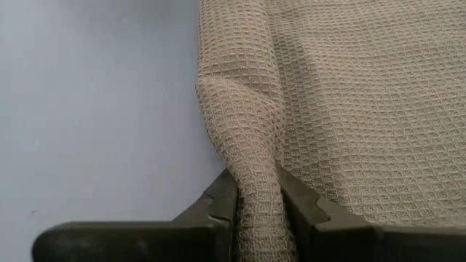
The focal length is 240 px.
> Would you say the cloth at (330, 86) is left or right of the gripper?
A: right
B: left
A
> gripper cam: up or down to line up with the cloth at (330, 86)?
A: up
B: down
A
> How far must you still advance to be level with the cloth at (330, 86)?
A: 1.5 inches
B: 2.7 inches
A
